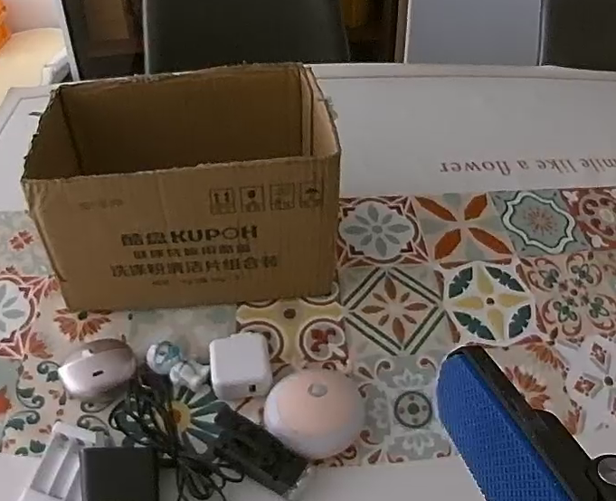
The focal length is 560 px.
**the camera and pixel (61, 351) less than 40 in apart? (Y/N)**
Y

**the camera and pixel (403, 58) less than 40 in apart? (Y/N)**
N

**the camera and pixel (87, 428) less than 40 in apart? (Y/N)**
Y

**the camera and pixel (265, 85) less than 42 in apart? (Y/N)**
Y

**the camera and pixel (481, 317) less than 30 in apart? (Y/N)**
Y

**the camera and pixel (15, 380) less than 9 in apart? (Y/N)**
N

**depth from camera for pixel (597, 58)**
32.7 in

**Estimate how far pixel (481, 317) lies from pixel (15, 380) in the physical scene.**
15.9 in

